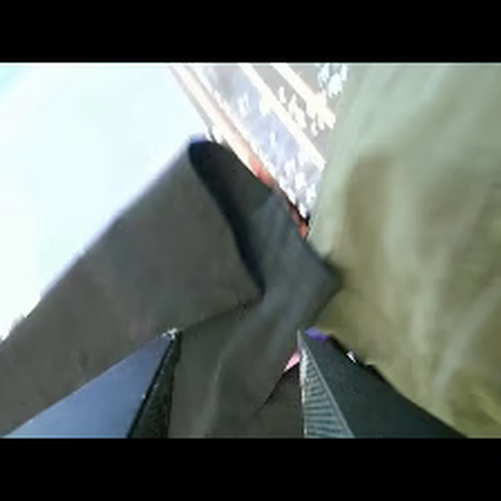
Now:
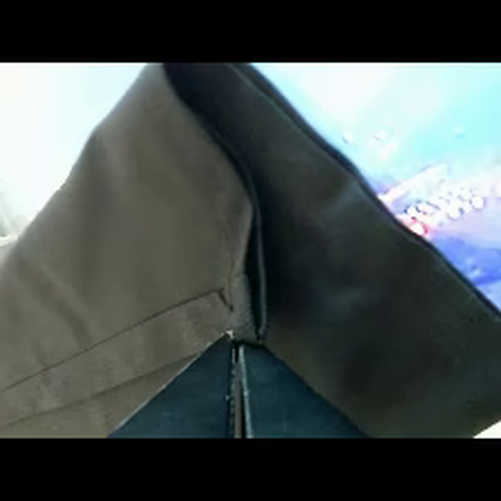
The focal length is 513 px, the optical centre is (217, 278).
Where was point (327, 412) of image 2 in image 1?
on the gripper
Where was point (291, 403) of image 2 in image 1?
on the gripper
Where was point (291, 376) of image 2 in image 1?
on the gripper
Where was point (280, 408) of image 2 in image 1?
on the gripper
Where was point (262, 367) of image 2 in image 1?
on the gripper
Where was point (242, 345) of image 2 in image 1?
on the gripper
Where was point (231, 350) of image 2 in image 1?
on the gripper
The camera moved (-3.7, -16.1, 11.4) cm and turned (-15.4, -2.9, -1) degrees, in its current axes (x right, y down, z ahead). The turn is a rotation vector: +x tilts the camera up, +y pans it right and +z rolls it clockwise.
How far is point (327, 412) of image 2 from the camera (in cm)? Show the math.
In image 1: it moves with the camera, so can't triangulate
Estimated depth ~ 11.0 cm
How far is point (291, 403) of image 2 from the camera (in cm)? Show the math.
In image 1: it moves with the camera, so can't triangulate
Estimated depth ~ 11.4 cm
